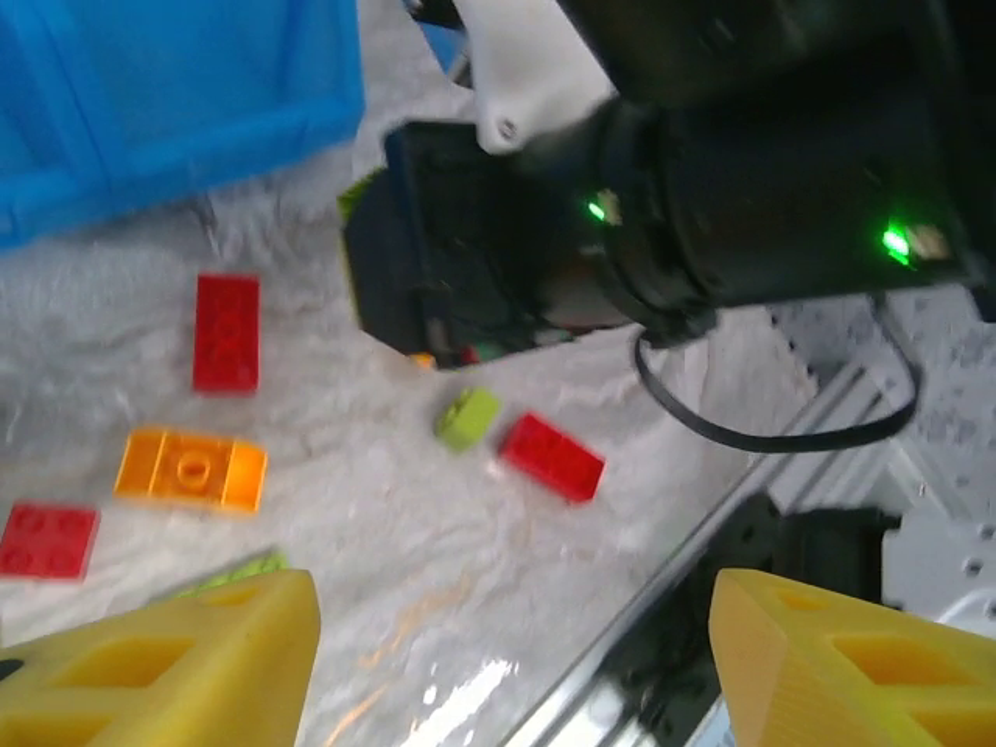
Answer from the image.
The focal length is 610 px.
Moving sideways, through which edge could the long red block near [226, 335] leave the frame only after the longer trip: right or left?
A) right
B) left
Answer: A) right
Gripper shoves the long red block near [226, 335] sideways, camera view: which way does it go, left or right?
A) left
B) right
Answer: A) left
